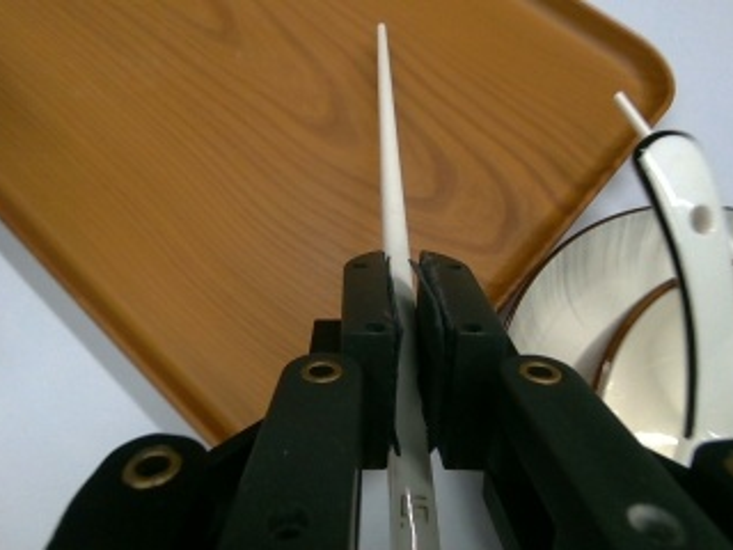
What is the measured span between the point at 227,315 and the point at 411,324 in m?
0.09

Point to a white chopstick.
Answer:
(390,173)

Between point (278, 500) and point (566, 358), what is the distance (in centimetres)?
14.2

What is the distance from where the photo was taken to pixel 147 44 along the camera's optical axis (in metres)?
0.22

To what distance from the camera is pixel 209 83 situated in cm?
21.1

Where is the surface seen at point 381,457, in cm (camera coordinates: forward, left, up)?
(8.1, -0.2, -3.0)

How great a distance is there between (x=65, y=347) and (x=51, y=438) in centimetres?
2.9

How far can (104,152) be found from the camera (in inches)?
7.48

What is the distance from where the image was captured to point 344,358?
7.5 cm

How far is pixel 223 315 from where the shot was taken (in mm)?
168

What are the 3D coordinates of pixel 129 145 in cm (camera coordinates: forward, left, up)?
(19.3, 9.3, 5.1)

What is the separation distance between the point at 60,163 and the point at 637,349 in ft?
0.65

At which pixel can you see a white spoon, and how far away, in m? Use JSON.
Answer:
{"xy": [692, 250], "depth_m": 0.106}

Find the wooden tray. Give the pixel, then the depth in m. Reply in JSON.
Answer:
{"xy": [161, 147], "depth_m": 0.194}

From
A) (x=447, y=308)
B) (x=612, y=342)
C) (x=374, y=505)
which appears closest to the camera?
(x=447, y=308)

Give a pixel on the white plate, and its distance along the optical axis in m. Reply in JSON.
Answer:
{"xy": [571, 299], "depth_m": 0.172}

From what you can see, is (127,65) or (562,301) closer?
(562,301)

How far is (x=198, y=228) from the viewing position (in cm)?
18.1

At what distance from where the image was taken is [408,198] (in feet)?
0.65

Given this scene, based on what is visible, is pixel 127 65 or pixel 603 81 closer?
pixel 127 65

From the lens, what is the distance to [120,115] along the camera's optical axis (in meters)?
0.20
